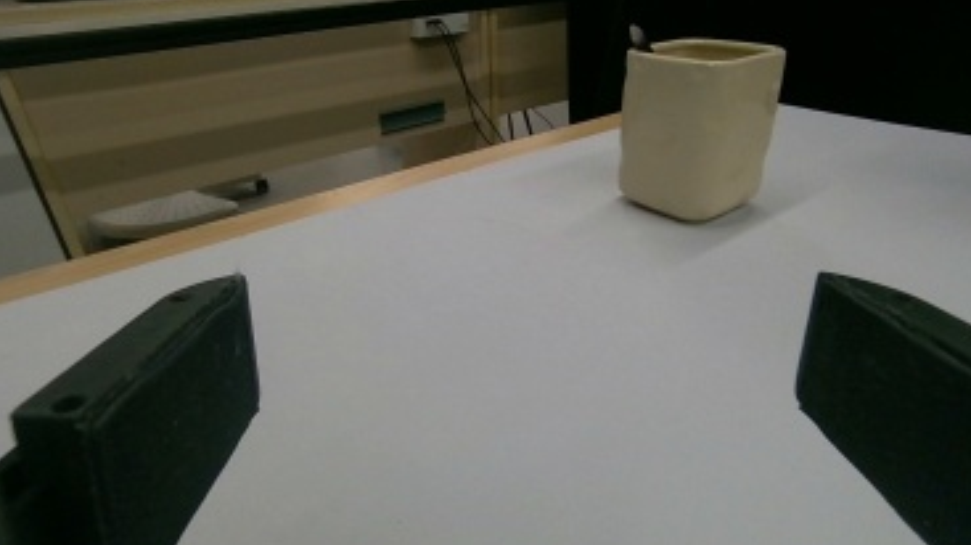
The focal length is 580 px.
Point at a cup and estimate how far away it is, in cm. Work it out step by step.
Location: (702, 85)
Edge pixels: (623, 120), (767, 137)
Size in the image = sqrt((767 - 623)^2 + (137 - 120)^2) = 145 px
True size ≈ 9.5 cm
Depth = focal length * true size / size in the image = 580 * 9.5 / 145 = 38.0 cm
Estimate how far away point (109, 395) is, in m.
0.061
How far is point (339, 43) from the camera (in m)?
1.450
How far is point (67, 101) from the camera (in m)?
1.178
